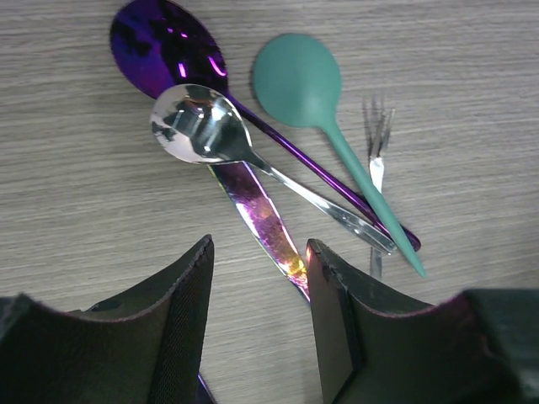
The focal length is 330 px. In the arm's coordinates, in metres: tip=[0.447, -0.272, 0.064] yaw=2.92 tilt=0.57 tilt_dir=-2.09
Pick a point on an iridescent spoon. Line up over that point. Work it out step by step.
Iridescent spoon: at (163, 50)
Spot straight below the gripper: (249, 210)
Error right in the picture: about -0.037 m
Error up in the picture: about 0.081 m
Picture right, in the arm's axes = (cos(yaw), sin(yaw)) = (cos(2.92), sin(2.92)) = (-0.976, 0.220)
Picture up, in the arm's axes = (-sin(yaw), cos(yaw)) = (-0.220, -0.976)
Move = error right * picture right + error up * picture up = -0.037 * (-0.976, 0.220) + 0.081 * (-0.220, -0.976) = (0.018, -0.087) m
New position = tip + move = (0.447, -0.272) + (0.018, -0.087) = (0.465, -0.359) m
Length of the move = sqrt(0.018^2 + (-0.087)^2) = 0.089 m
Lined up to begin with (within 0.02 m)? 0.089 >= 0.02, so no
